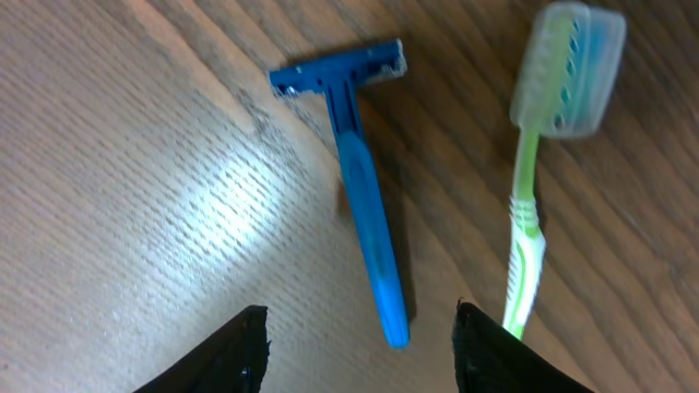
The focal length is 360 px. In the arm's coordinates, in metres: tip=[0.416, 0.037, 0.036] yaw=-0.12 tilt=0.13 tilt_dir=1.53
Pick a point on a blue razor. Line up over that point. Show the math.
Blue razor: at (331, 75)
Spot straight below the gripper: (351, 244)
Error right in the image: about -0.007 m
Error up in the image: about 0.063 m
Image right, in the arm's axes = (cos(yaw), sin(yaw)) = (cos(-0.12), sin(-0.12)) = (0.993, -0.120)
Image up, in the arm's axes = (-sin(yaw), cos(yaw)) = (0.120, 0.993)
Move = error right * image right + error up * image up = -0.007 * (0.993, -0.120) + 0.063 * (0.120, 0.993) = (0.001, 0.063) m
Target = tip + move = (0.416, 0.037) + (0.001, 0.063) = (0.417, 0.100) m
Distance to move = sqrt(0.001^2 + 0.063^2) = 0.063 m
Lined up already (within 0.02 m)? 0.063 >= 0.02, so no
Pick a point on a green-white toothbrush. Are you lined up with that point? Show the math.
Green-white toothbrush: at (576, 42)
Spot straight below the gripper: (351, 244)
Error right in the image: about 0.062 m
Error up in the image: about 0.073 m
Image right, in the arm's axes = (cos(yaw), sin(yaw)) = (cos(-0.12), sin(-0.12)) = (0.993, -0.120)
Image up, in the arm's axes = (-sin(yaw), cos(yaw)) = (0.120, 0.993)
Move = error right * image right + error up * image up = 0.062 * (0.993, -0.120) + 0.073 * (0.120, 0.993) = (0.070, 0.065) m
Target = tip + move = (0.416, 0.037) + (0.070, 0.065) = (0.486, 0.102) m
Distance to move = sqrt(0.070^2 + 0.065^2) = 0.096 m
Lined up (within 0.02 m)? 0.096 >= 0.02, so no
